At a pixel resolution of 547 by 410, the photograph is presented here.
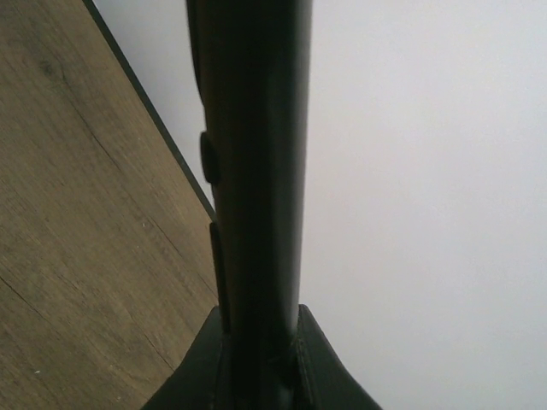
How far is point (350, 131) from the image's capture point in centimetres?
37.3

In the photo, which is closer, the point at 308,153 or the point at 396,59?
the point at 396,59

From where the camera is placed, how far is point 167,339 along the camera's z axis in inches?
11.82

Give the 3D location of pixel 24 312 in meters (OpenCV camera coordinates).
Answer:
(-0.155, 0.067, 0.207)

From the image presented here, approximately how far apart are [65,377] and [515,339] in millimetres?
526

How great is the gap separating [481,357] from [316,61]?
46.8 centimetres

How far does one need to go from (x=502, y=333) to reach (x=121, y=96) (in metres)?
0.562

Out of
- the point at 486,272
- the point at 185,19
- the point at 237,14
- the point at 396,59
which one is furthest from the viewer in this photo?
the point at 486,272

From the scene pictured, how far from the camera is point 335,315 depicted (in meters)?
0.503

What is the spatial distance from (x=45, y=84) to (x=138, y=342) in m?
0.226

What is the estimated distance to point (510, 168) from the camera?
352 millimetres

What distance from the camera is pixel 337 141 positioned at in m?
0.382

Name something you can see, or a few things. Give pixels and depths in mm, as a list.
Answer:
- remote (256, 172): 50 mm

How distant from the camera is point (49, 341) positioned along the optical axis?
0.704 ft

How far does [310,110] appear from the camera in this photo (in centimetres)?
37.3

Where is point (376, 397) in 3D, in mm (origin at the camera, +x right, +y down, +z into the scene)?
(179, 331, 567)

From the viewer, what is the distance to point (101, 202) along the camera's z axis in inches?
11.16

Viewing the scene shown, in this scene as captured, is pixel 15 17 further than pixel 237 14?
Yes
